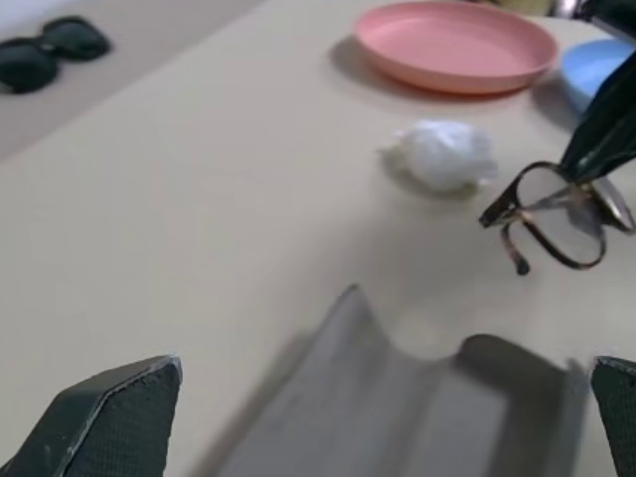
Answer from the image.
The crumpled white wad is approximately 4.9 centimetres in width.
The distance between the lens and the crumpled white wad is 37.2 centimetres.
